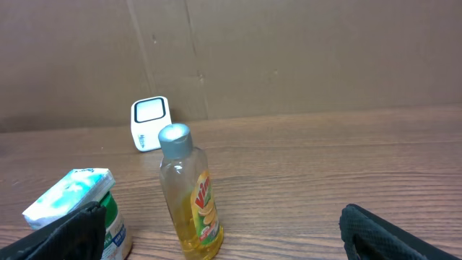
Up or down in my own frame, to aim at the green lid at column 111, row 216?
Down.

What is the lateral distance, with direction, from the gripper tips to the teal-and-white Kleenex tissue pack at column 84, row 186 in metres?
Maybe 0.156 m left.

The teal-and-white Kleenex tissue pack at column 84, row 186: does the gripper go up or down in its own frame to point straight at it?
Go down.

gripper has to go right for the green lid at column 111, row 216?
no

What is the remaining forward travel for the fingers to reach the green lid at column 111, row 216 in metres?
The green lid at column 111, row 216: 0.127 m.

